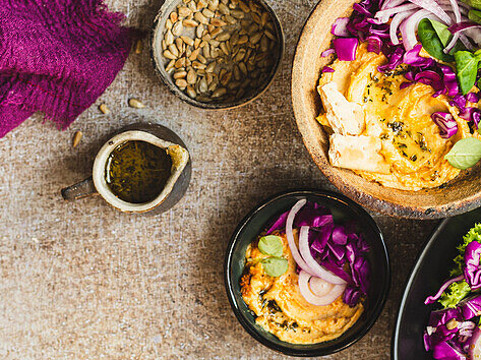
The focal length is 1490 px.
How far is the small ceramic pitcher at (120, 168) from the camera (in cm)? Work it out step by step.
Opposite edges: (62, 188), (187, 188)
Real size: about 7.6 cm
Size in pixels = 187 - 62 = 125 px
Depth = focal length * real size / size in pixels = 1490 * 7.6 / 125 = 90.6 cm
